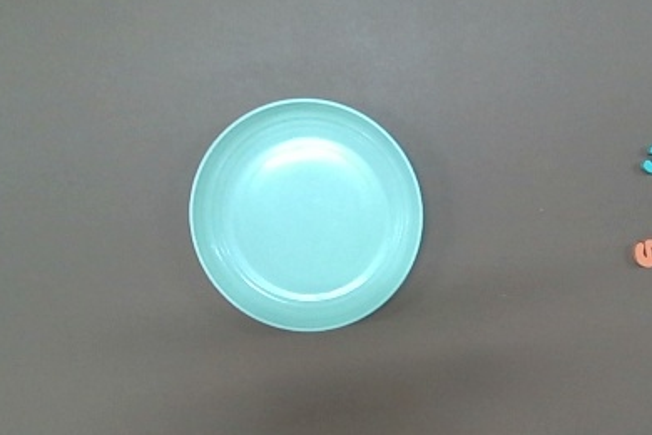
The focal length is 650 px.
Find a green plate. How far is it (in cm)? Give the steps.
Location: (308, 211)
Endpoints: (191, 214), (422, 214)
Apparent size = 422 - 191 = 231 px
True size: about 19.6 cm
Depth = focal length * true size / apparent size = 650 * 19.6 / 231 = 55.2 cm
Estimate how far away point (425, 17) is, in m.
0.547
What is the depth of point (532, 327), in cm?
59.9
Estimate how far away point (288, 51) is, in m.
0.549
